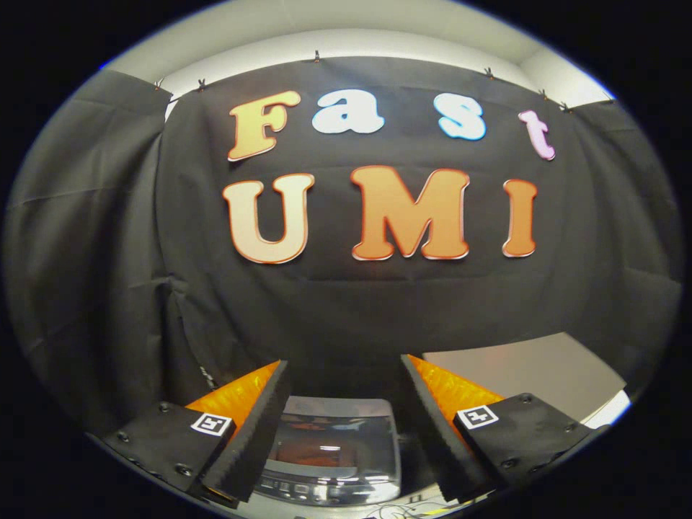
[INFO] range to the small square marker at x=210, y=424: 0.056 m.
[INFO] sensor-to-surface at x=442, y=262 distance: 0.662 m.
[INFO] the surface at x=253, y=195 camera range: 0.689 m.
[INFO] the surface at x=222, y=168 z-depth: 0.699 m.
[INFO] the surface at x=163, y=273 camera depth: 0.659 m.
